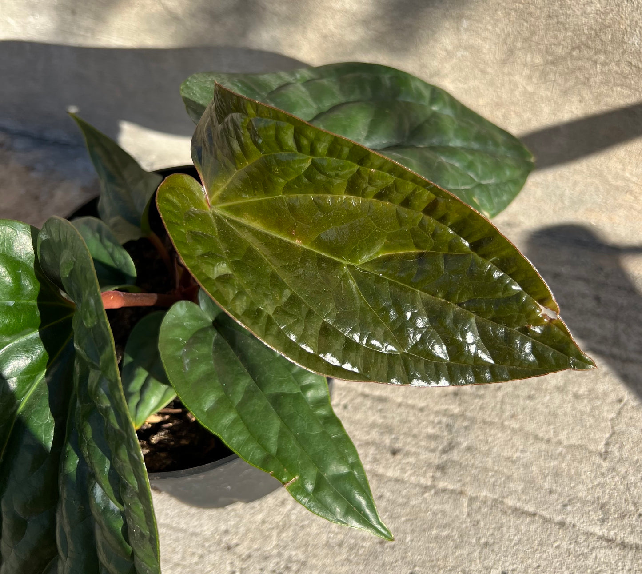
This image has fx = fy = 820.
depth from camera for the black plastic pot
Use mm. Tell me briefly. Its depth is about 365 mm.
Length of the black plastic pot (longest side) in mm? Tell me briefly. 160 mm or so.
